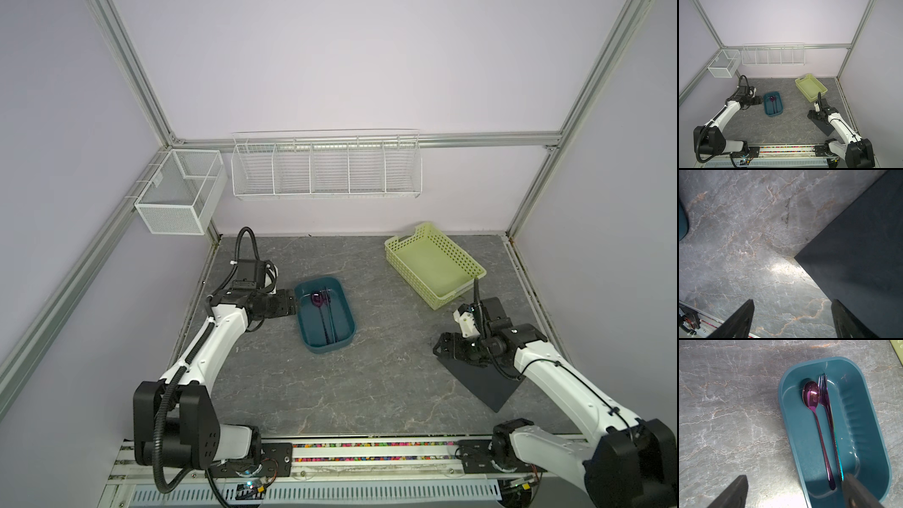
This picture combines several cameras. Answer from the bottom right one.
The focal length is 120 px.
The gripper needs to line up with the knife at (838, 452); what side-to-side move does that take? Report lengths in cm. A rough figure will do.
right: 9 cm

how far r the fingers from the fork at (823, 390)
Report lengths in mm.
199 mm

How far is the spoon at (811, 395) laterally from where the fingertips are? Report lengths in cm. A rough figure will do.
right: 4 cm

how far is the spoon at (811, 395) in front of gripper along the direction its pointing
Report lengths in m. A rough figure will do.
0.17 m

